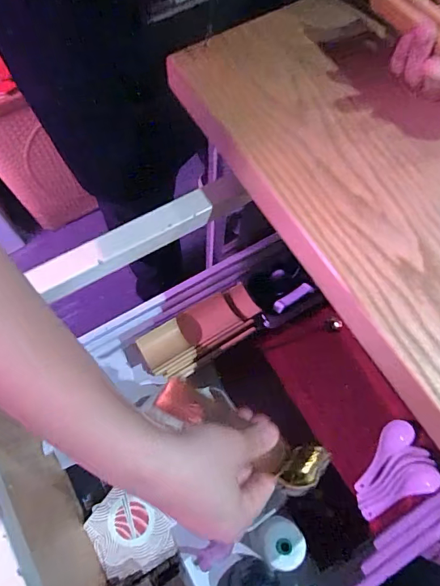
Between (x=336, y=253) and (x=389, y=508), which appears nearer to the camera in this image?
(x=336, y=253)

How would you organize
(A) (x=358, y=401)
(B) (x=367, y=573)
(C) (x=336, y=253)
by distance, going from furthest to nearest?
1. (A) (x=358, y=401)
2. (B) (x=367, y=573)
3. (C) (x=336, y=253)

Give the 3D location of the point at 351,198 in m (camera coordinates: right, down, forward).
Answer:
(0.114, -0.083, 0.371)

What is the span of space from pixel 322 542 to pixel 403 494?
144 mm

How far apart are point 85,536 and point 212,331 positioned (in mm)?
346

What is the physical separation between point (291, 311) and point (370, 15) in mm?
441

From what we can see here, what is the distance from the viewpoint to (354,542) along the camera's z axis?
2.072 ft

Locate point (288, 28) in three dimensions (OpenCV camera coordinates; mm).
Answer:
(73, -281, 446)

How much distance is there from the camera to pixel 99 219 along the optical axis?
3.725 feet

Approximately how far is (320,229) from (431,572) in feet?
1.585

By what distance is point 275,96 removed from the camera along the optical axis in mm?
417

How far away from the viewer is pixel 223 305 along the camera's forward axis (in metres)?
0.688

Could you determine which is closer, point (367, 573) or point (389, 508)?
point (367, 573)

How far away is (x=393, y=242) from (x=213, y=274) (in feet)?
1.251

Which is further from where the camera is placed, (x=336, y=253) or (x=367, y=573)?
(x=367, y=573)

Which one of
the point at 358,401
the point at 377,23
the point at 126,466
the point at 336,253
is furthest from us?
the point at 358,401

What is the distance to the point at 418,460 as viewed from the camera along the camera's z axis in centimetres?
66.4

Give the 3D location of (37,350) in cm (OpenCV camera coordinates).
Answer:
(-11.2, 3.6, 25.6)

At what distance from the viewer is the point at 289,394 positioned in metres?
0.726

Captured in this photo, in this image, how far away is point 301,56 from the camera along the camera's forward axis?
0.434 m

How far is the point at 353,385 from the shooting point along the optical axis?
73.6 cm

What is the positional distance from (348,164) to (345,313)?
0.451 feet

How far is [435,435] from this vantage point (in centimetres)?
32.2
